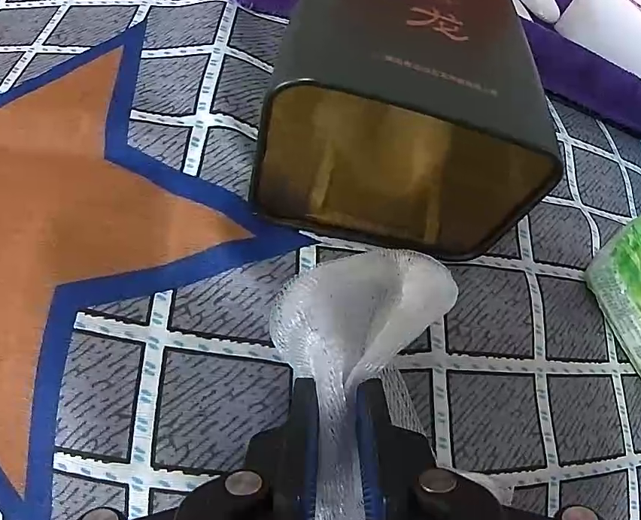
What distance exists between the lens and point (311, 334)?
12.3 cm

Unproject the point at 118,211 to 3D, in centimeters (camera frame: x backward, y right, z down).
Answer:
(-13.6, -6.4, -1.6)

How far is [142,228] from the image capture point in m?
0.136

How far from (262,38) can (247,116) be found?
0.049 meters

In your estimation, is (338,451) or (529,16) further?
(529,16)

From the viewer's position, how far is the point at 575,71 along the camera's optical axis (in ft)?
0.668

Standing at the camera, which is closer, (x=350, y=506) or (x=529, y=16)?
(x=350, y=506)

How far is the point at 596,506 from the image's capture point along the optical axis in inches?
5.02

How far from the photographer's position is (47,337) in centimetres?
11.4

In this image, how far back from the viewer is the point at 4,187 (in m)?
0.129

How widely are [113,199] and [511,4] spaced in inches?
6.13

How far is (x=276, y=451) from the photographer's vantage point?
0.089 metres

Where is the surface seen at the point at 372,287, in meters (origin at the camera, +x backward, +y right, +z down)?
(-0.129, 0.015, 0.008)

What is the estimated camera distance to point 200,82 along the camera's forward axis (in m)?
0.165

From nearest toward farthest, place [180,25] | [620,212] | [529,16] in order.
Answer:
[180,25] < [620,212] < [529,16]

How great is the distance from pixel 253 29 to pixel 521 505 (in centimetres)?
21.2

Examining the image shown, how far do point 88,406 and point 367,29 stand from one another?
0.123 meters

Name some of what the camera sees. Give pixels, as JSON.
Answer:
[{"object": "white mesh pouf", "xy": [364, 303]}]
